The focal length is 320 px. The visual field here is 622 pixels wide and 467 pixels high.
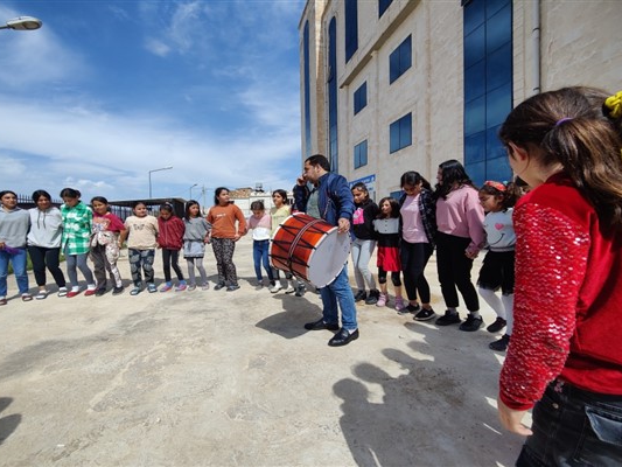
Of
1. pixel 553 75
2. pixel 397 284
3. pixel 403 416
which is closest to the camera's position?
pixel 403 416

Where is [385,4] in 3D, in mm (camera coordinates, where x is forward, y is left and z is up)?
(16286, -3732, 11534)

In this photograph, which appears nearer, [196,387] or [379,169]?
[196,387]

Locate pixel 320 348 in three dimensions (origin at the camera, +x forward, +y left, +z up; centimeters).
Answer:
(317, -9, -113)

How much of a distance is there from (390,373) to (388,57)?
17.9 metres

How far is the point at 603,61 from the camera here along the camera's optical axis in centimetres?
744

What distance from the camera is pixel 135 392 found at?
2429 mm

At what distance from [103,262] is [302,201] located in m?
4.06

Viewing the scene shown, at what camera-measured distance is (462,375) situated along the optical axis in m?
2.62

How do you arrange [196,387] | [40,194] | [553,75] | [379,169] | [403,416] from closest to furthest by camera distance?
[403,416], [196,387], [40,194], [553,75], [379,169]

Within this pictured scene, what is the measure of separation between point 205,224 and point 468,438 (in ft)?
17.0

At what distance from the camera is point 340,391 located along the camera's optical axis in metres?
2.40

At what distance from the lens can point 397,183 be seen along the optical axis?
16117mm

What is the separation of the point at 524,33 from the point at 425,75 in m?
4.63

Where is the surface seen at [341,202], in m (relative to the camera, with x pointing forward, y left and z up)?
(3.36, -0.31, 0.32)

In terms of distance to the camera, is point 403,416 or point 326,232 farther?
point 326,232

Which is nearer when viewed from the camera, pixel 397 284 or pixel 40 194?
pixel 397 284

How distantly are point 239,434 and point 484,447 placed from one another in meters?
1.42

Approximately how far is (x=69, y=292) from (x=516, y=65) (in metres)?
12.8

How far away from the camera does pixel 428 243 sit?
3.77 metres

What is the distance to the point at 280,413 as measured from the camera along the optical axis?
7.02 ft

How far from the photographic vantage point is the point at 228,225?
5.81 metres

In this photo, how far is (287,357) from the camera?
2.97 meters
